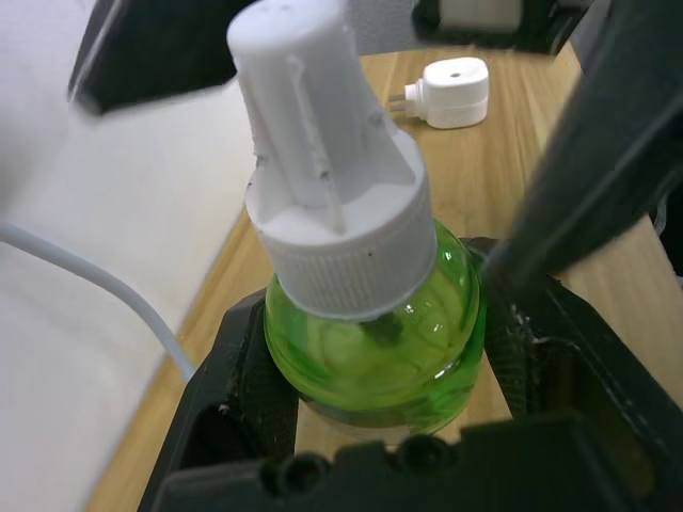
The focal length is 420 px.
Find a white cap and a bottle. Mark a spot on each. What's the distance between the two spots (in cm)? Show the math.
White cap: at (339, 207), depth ≈ 5.9 cm
Bottle: at (376, 309), depth ≈ 6.5 cm
Offset across the image ≈ 1.6 cm
Depth offset = 6.5 - 5.9 = 0.6 cm
Total distance = sqrt(offset across the image^2 + depth offset^2) = sqrt(1.6^2 + 0.6^2) = 1.7 cm
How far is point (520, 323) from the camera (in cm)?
6.7
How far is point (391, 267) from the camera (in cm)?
6.1
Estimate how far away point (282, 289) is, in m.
0.07
